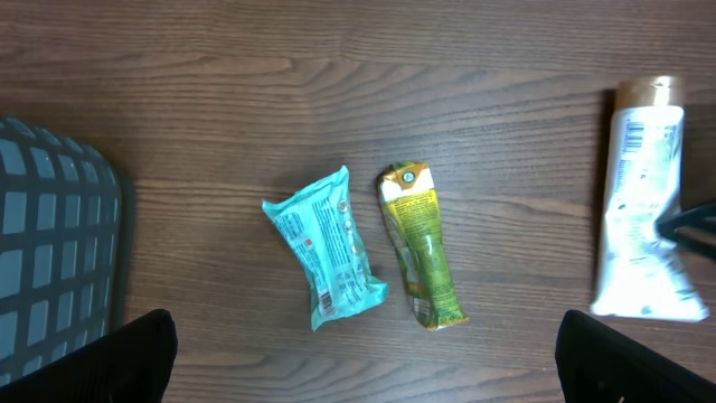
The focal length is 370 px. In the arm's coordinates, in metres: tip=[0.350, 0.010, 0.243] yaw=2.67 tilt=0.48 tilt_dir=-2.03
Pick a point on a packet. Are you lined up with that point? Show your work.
Packet: pixel (311, 218)
Where the gripper would land: (360, 247)
Error right in the image ≈ -0.043 m
Error up in the image ≈ 0.025 m
Image right, in the arm's axes = (cos(yaw), sin(yaw)) = (cos(2.67), sin(2.67)) = (-0.891, 0.454)
Image up, in the arm's axes = (-sin(yaw), cos(yaw)) = (-0.454, -0.891)
Move = error right × image right + error up × image up = -0.043 × (-0.891, 0.454) + 0.025 × (-0.454, -0.891) = (0.027, -0.042) m
Target = tip + move = (0.350, 0.010) + (0.027, -0.042) = (0.377, -0.032) m
Length of the move = √(0.027² + (-0.042)²) = 0.050 m
Lined up (within 0.02 m)? 0.050 ≥ 0.02, so no
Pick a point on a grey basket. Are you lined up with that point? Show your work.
Grey basket: pixel (60, 186)
Where the gripper would land: (360, 247)
Error right in the image ≈ -0.198 m
Error up in the image ≈ 0.046 m
Image right, in the arm's axes = (cos(yaw), sin(yaw)) = (cos(2.67), sin(2.67)) = (-0.891, 0.454)
Image up, in the arm's axes = (-sin(yaw), cos(yaw)) = (-0.454, -0.891)
Move = error right × image right + error up × image up = -0.198 × (-0.891, 0.454) + 0.046 × (-0.454, -0.891) = (0.156, -0.131) m
Target = tip + move = (0.350, 0.010) + (0.156, -0.131) = (0.506, -0.121) m
Length of the move = √(0.156² + (-0.131)²) = 0.204 m
Lined up (within 0.02 m)? 0.204 ≥ 0.02, so no
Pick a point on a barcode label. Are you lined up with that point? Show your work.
Barcode label: pixel (634, 127)
Where the gripper would land: (360, 247)
Error right in the image ≈ 0.236 m
Error up in the image ≈ 0.108 m
Image right, in the arm's axes = (cos(yaw), sin(yaw)) = (cos(2.67), sin(2.67)) = (-0.891, 0.454)
Image up, in the arm's axes = (-sin(yaw), cos(yaw)) = (-0.454, -0.891)
Move = error right × image right + error up × image up = 0.236 × (-0.891, 0.454) + 0.108 × (-0.454, -0.891) = (-0.259, 0.011) m
Target = tip + move = (0.350, 0.010) + (-0.259, 0.011) = (0.091, 0.021) m
Length of the move = √((-0.259)² + 0.011²) = 0.259 m
Lined up (within 0.02 m)? 0.259 ≥ 0.02, so no
